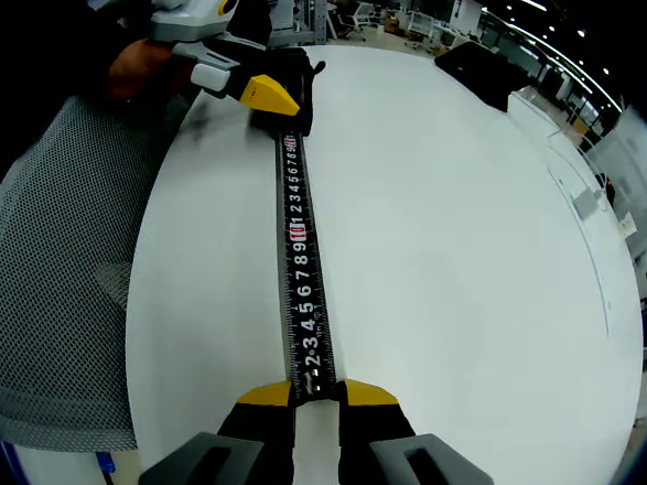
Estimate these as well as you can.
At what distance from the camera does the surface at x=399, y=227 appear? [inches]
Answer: about 6.6 inches
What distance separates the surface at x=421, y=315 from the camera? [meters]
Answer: about 0.136 meters
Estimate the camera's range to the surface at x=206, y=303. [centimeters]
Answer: about 13.4 centimeters
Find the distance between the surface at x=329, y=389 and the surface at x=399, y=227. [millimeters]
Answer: about 120 millimeters
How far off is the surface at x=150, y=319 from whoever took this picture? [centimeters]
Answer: about 12.5 centimeters
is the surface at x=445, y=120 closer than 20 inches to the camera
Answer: yes
